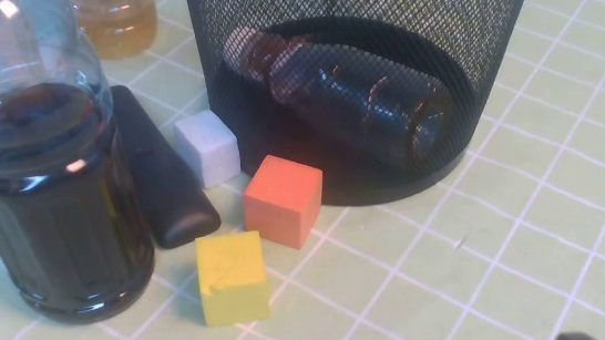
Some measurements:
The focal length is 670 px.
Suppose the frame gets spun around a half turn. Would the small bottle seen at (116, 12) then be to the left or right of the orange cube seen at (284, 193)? Right
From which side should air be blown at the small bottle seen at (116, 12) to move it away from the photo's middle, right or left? Right
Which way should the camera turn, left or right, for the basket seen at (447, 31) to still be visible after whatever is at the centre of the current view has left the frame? Right
